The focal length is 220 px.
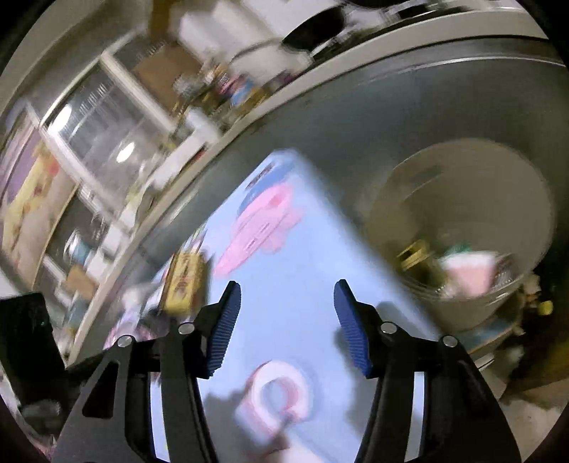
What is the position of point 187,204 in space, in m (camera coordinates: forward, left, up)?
(0.854, 0.417, 0.120)

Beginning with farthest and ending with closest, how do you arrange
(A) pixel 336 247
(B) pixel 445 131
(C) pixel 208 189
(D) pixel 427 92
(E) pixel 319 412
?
(C) pixel 208 189 → (B) pixel 445 131 → (D) pixel 427 92 → (A) pixel 336 247 → (E) pixel 319 412

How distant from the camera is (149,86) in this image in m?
1.066

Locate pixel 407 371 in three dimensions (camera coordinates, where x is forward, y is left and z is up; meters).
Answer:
(0.051, -0.038, -0.043)

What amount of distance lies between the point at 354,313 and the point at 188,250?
489mm

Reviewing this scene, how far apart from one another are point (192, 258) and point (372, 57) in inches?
20.16

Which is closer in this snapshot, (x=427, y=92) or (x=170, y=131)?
(x=427, y=92)

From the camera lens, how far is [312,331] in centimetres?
16.5

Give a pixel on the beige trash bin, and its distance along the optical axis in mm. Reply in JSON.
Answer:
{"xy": [462, 185], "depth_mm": 226}

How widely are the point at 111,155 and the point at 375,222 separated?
70.66 inches

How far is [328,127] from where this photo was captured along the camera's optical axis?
2.018 ft

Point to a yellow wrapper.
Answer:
(414,255)

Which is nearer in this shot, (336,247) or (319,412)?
(319,412)

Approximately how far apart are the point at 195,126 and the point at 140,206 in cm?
58.5

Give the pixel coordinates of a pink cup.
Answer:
(469, 274)

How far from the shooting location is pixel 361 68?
36.1 centimetres

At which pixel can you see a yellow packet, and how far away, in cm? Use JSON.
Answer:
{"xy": [185, 281], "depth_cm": 29.7}

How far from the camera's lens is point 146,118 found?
1.241 metres

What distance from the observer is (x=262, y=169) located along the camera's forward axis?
1.559 ft

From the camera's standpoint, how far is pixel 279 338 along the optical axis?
0.593 ft

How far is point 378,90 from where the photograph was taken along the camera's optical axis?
1.254 ft
